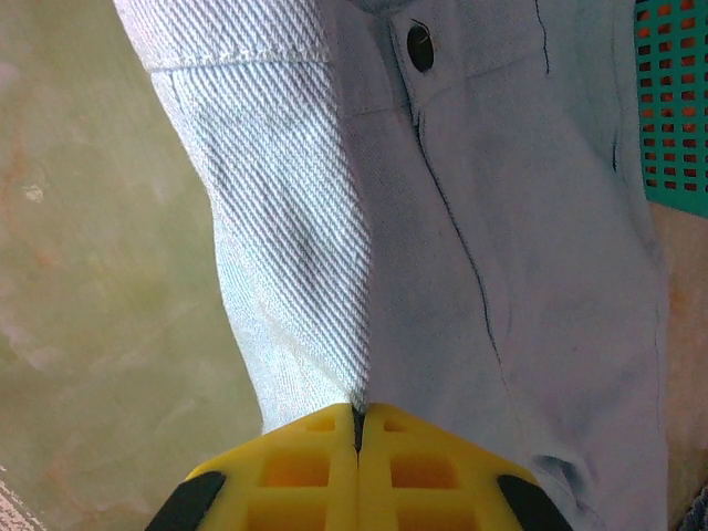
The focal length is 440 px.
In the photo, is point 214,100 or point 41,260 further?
point 41,260

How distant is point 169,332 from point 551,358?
0.857 feet

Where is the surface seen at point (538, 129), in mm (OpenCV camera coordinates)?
(109, -80, 256)

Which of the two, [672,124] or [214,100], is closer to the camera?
[214,100]

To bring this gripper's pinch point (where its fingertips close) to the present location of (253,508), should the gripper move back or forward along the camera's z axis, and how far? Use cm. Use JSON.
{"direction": "back", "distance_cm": 3.8}

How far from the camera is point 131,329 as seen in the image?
155 millimetres

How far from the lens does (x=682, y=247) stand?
431mm

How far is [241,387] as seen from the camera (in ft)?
0.60

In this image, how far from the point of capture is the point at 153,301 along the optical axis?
0.517ft

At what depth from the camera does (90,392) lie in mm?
151

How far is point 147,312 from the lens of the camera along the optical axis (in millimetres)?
157

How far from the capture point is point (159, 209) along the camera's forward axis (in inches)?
6.07

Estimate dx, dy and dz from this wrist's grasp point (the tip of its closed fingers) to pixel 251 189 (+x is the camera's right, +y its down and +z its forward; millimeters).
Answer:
(-24, -47, 2)

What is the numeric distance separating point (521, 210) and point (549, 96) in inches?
2.73

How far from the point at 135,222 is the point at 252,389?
84mm

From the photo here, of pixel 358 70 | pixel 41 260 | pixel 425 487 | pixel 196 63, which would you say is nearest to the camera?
pixel 425 487

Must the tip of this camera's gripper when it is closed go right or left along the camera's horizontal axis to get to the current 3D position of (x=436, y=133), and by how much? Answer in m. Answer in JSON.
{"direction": "right", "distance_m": 0.037}

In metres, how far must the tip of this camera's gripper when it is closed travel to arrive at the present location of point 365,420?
0.01

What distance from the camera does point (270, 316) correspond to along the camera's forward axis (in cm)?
10.7

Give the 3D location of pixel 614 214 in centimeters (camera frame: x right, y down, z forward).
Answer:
(19.1, -3.7, 31.6)

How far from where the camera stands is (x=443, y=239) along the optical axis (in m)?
0.22

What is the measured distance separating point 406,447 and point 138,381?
0.413ft

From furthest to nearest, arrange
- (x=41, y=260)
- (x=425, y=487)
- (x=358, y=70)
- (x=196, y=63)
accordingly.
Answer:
(x=358, y=70) > (x=41, y=260) > (x=196, y=63) > (x=425, y=487)

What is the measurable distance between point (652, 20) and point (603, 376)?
0.876 ft

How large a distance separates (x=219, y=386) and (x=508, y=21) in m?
0.23

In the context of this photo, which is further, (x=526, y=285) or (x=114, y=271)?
(x=526, y=285)

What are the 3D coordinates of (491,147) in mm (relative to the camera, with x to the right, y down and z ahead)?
(75, -64, 236)
